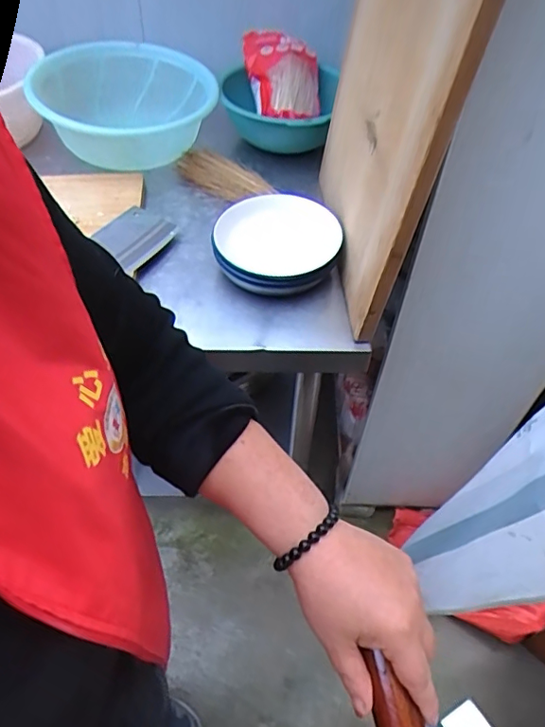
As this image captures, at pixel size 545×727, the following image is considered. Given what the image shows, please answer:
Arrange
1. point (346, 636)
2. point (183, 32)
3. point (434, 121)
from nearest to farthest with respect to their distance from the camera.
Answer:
point (346, 636) → point (434, 121) → point (183, 32)

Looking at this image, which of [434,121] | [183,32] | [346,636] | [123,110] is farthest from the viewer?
[183,32]

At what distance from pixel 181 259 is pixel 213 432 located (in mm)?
557

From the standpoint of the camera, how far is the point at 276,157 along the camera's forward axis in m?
1.11

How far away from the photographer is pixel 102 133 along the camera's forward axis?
101.2 cm

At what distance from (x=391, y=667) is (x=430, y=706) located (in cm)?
3.6

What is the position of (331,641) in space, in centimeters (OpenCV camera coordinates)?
(4.0, 18.7, 35.7)

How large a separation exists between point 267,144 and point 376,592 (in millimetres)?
960

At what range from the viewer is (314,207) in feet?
2.93

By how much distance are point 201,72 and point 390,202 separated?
26.28 inches

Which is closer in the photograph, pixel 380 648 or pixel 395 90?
pixel 380 648

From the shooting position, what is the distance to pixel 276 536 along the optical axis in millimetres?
368

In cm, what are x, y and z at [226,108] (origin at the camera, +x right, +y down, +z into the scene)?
(-9.4, -52.1, 108.3)

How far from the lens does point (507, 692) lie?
1.08 m

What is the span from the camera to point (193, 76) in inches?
44.70

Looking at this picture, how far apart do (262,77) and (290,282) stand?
2.064 feet

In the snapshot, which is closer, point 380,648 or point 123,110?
point 380,648

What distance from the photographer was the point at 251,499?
0.37 meters

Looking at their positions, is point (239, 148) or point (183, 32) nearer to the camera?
point (239, 148)

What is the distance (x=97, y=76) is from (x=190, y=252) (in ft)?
1.87

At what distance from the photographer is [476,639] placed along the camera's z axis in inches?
47.28

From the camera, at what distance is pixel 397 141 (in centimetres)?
68.6

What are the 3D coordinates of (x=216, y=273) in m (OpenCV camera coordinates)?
(-0.091, -0.147, 0.861)
